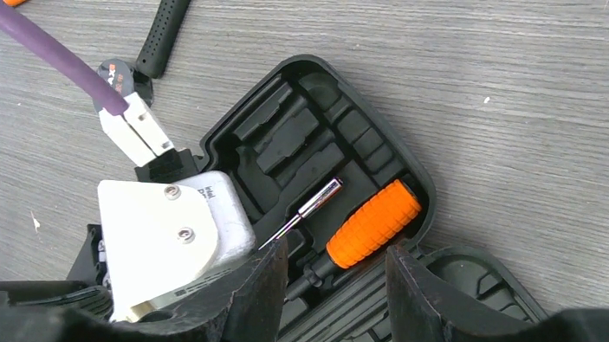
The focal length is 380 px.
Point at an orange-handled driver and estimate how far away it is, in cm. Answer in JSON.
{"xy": [372, 223], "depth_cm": 22.6}
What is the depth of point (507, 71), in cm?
21.9
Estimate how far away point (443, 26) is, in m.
0.231
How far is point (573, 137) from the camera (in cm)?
20.8
